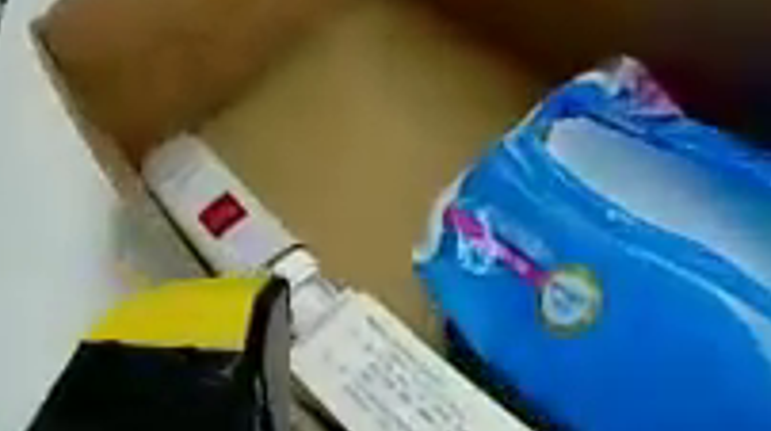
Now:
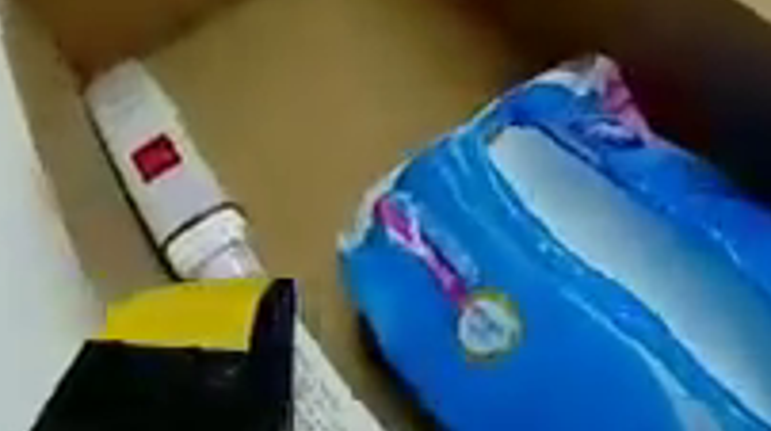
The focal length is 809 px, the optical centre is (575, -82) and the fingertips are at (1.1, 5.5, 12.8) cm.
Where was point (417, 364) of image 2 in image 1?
[508, 348]
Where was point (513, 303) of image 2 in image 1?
[591, 274]
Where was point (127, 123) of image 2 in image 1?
[187, 190]
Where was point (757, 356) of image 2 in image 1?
out of view
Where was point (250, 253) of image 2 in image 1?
[326, 285]
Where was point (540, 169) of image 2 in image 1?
[594, 153]
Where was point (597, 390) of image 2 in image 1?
[685, 336]
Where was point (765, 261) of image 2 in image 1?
out of view
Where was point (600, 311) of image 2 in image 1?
[674, 263]
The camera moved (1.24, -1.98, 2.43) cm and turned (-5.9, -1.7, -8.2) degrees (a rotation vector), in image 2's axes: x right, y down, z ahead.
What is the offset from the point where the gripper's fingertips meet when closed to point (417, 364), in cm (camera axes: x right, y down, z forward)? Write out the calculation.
In image 1: (508, 348)
Lens distortion: too large to triangulate
Depth ≈ 16.8 cm
Right of the camera ≈ -3.7 cm
Down from the camera ≈ 10.6 cm
From the fingertips = (right, down, depth) − fingertips = (-3.7, 10.6, 16.8) − (1.1, 5.5, 12.8) = (-4.8, 5.1, 4.0) cm
Is that point where the fingertips would close? no
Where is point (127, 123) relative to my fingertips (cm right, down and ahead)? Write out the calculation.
In image 1: (187, 190)
Lens distortion: noticeable, but triangulation still works here
With the camera's turn undone = (187, 190) rotated by (5.9, 1.7, 8.2) degrees = (198, 44)
Disparity in y = 44 − 123 = -79 px
Pixels from centre = 44 − (-82) = 126 px
Depth = (focal length × move down − pixels from centre × move ahead) ÷ disparity = (809 × (-1.98) − 126 × 2.43) ÷ (-79) = (-1601.82 − 306.18) ÷ (-79) = -1908 ÷ (-79) = 24.2 cm
Right of the camera ≈ -15.5 cm
Down from the camera ≈ 7.1 cm
From the fingertips = (right, down, depth) − fingertips = (-15.5, 7.1, 24.2) − (1.1, 5.5, 12.8) = (-16.6, 1.6, 11.4) cm
Is that point where the fingertips would close? no
